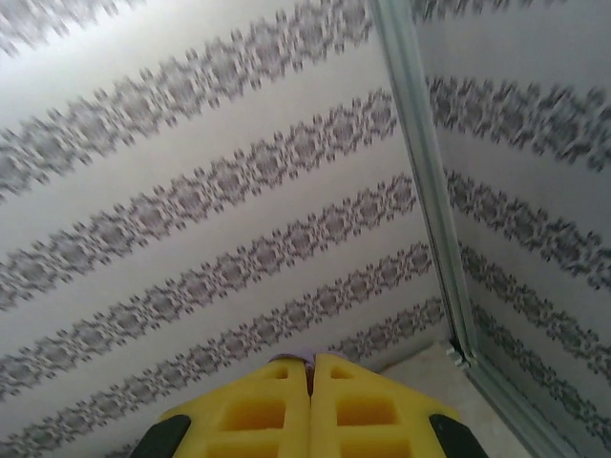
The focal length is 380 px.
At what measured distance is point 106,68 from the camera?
43.8 cm

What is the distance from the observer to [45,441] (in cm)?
63.0

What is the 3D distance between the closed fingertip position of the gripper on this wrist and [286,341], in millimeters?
600

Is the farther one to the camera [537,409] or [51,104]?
[537,409]

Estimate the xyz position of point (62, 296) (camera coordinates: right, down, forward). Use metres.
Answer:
(-0.351, 0.091, 0.537)

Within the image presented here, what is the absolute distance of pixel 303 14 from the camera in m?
0.465

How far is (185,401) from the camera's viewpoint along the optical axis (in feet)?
2.198

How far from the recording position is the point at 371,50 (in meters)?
0.500

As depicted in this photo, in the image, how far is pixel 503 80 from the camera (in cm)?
36.3

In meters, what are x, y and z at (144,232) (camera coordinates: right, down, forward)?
(-0.228, -0.001, 0.530)

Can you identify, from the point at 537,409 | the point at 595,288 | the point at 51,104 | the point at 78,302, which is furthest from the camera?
the point at 537,409

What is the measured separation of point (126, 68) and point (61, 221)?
220 millimetres

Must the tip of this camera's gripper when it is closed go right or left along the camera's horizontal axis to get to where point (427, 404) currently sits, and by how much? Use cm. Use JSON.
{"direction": "right", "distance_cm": 2.1}

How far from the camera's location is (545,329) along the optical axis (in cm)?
49.2

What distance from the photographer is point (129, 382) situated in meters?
0.625

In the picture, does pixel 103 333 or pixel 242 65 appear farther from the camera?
pixel 103 333

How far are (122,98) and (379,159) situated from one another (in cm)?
35.8

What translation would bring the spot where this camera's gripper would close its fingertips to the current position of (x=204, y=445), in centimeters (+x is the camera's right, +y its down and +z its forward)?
(-1.6, -0.3, -3.7)

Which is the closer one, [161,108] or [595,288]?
[595,288]

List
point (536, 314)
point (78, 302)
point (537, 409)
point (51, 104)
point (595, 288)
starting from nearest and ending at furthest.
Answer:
1. point (595, 288)
2. point (51, 104)
3. point (536, 314)
4. point (78, 302)
5. point (537, 409)

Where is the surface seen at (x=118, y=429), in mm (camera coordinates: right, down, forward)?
(-332, 349, 659)

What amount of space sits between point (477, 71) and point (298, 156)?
249 mm

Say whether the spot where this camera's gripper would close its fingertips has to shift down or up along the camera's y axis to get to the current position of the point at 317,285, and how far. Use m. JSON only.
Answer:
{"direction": "down", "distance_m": 0.054}

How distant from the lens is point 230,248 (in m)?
0.571

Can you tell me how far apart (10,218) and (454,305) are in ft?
2.348

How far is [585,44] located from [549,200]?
15.4 cm

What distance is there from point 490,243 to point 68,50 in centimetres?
58.5
